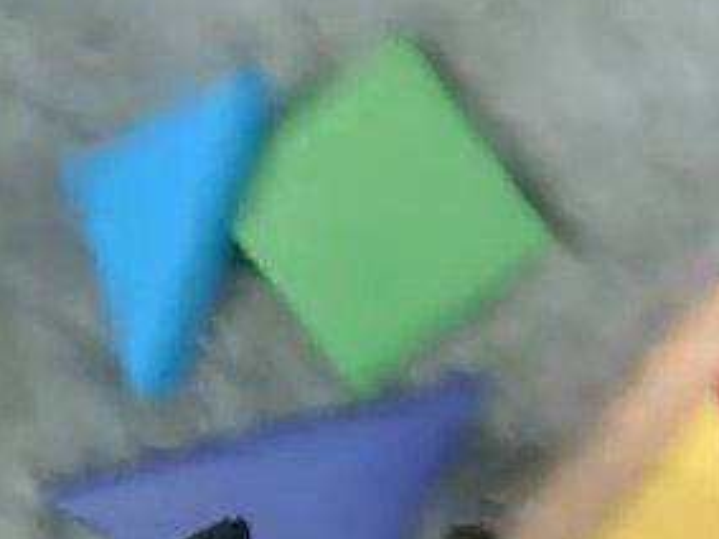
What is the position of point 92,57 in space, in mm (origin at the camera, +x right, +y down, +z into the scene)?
(-38, -30, 168)

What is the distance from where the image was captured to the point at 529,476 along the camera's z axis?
17.2cm

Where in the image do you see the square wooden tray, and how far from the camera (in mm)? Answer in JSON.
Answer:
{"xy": [623, 410], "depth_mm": 167}

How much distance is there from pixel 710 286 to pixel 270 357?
0.219 feet

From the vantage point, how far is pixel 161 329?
159 mm

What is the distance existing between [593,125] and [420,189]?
3.0 cm

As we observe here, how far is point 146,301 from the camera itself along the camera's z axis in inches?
6.27

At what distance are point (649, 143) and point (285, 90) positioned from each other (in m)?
0.054

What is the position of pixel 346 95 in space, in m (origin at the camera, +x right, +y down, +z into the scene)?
(-0.002, -0.024, 0.160)

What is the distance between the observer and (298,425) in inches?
6.55

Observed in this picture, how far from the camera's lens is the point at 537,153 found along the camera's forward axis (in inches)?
6.77

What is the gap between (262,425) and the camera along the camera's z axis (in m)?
0.170

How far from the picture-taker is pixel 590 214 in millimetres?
172

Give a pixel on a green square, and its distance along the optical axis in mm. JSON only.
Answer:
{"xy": [387, 212], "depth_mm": 162}

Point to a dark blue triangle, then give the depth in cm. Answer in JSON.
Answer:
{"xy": [293, 499], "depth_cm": 16.4}

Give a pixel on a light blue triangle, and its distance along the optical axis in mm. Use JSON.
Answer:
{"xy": [163, 217], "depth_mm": 157}

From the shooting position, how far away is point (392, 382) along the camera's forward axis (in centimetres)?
17.2

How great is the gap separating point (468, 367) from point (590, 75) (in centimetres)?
4.6
